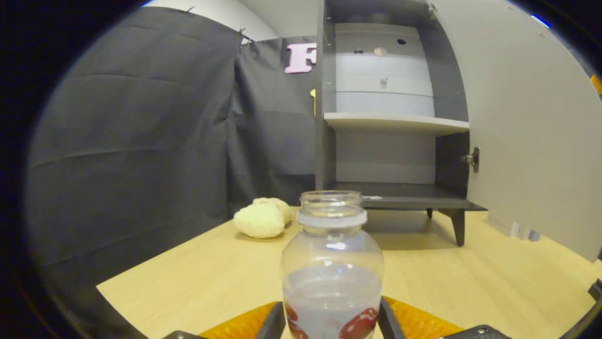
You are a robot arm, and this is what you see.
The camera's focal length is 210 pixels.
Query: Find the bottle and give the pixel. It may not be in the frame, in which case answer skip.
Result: (x=331, y=295)
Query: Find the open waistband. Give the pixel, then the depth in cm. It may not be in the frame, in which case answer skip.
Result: skip
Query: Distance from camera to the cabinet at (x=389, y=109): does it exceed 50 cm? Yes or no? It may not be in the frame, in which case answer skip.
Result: yes
